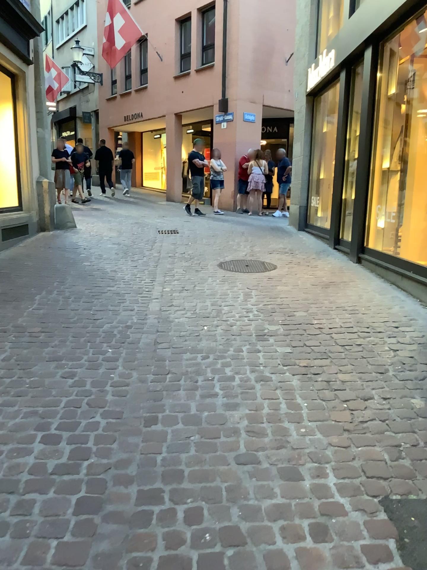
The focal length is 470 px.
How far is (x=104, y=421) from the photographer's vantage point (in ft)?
7.48

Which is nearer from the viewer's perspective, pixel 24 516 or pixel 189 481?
pixel 24 516

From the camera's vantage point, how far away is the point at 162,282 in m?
4.81

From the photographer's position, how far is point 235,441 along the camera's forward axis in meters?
2.13

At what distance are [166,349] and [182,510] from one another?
1520 millimetres

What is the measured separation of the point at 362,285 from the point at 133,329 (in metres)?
2.43

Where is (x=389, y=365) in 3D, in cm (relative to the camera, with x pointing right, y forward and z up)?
(109, 293, -53)

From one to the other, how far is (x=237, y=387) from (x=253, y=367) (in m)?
0.29

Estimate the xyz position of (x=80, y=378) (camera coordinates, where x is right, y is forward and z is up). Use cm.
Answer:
(-76, 270, -57)

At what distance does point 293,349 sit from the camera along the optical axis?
3.18 m

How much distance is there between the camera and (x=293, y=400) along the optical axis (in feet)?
8.23

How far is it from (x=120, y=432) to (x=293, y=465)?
0.80m

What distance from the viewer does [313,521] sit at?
1.66 meters

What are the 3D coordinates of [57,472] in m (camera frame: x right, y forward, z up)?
(-0.62, 1.90, -0.77)

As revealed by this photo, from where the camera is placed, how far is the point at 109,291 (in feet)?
14.6

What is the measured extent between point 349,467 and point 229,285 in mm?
2898

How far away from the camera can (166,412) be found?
7.83 feet

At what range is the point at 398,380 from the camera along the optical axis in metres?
2.72

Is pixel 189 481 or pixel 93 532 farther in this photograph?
pixel 189 481

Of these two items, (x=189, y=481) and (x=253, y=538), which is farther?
(x=189, y=481)

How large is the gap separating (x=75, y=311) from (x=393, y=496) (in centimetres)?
279
